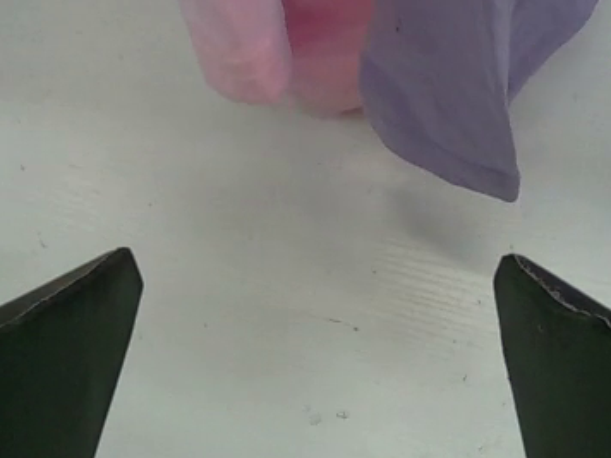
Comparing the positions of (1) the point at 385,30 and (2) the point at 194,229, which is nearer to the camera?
(1) the point at 385,30

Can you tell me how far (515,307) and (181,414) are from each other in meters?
0.299

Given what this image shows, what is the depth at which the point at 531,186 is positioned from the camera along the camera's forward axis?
393mm

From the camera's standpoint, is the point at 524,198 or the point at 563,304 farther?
the point at 524,198

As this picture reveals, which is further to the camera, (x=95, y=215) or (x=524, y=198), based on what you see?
(x=95, y=215)

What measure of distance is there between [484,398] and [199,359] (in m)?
0.165

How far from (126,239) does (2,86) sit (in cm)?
15.3

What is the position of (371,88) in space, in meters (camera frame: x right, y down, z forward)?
(0.029, -0.062, 0.294)

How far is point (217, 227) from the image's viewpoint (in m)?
0.423

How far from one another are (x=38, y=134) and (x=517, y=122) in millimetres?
316

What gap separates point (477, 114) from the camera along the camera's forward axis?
0.777 feet

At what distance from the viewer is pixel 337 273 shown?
0.402 m

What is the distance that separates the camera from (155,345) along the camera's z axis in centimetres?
41.2

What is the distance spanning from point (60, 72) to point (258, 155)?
0.159 m

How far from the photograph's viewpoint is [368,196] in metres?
0.410

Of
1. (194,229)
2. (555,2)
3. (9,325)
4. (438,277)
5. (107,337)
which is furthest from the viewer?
(194,229)

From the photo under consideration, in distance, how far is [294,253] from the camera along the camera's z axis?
1.344 ft

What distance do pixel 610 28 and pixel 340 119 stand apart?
0.180 meters

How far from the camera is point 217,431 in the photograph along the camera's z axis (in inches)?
15.47

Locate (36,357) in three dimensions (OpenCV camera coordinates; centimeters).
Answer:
(-4.1, 2.0, 10.7)

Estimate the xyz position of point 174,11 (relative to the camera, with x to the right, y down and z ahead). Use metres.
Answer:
(-0.091, -0.152, 0.467)

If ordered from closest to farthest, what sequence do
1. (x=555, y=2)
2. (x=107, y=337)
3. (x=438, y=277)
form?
(x=107, y=337) < (x=555, y=2) < (x=438, y=277)

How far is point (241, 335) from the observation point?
404 millimetres
